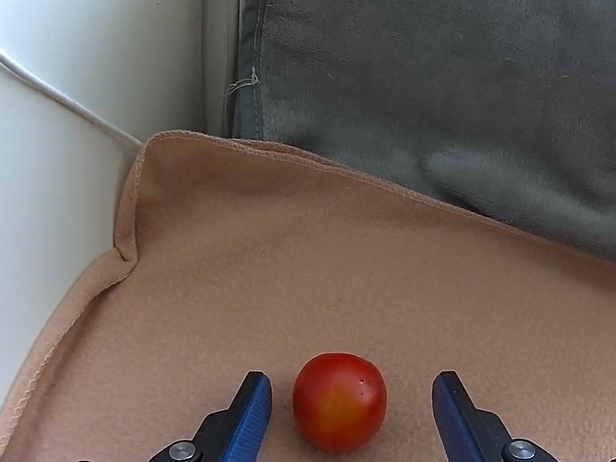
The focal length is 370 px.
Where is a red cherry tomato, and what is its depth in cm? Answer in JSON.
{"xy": [339, 403], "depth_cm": 10.2}
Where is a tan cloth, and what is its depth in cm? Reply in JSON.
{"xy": [419, 270], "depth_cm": 17.5}
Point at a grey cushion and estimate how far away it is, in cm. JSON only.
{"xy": [479, 56], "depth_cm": 14.5}
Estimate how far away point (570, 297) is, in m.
0.183
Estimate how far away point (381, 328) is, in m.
0.151
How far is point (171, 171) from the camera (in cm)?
14.5
